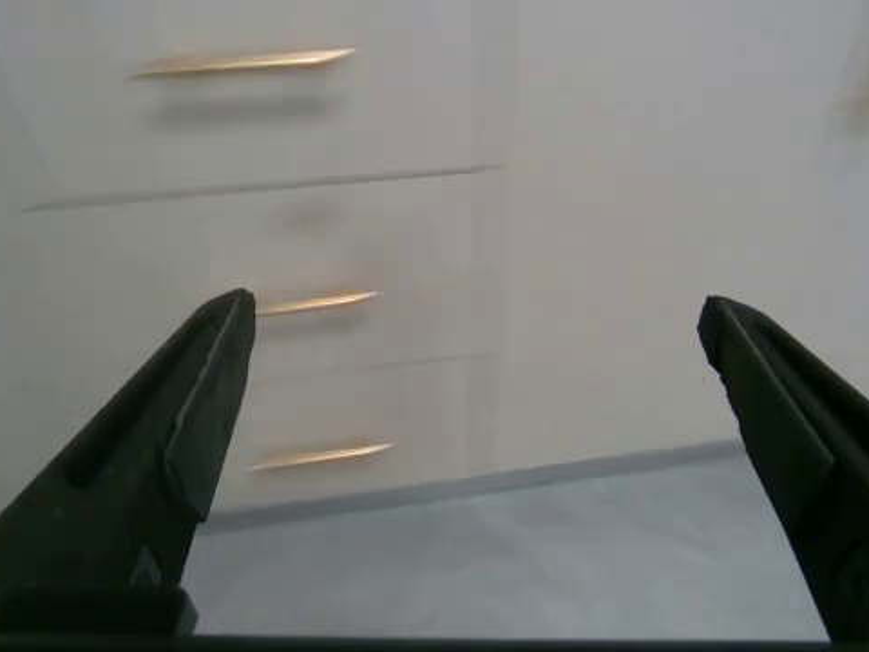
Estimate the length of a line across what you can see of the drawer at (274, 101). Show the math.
Real span ≈ 35.8 cm
Edges: (15, 101), (471, 101)
Span in pixels = 471 - 15 = 456 px
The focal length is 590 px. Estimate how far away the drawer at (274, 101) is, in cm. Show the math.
Depth = focal length · real span / span in pixels = 590 · 35.8 / 456 = 46.3 cm
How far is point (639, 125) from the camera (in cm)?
53.6
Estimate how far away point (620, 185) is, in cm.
57.2
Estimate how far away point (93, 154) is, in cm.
48.2
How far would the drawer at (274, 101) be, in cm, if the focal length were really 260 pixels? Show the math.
Depth = focal length · real span / span in pixels = 260 · 35.8 / 456 = 20.4 cm
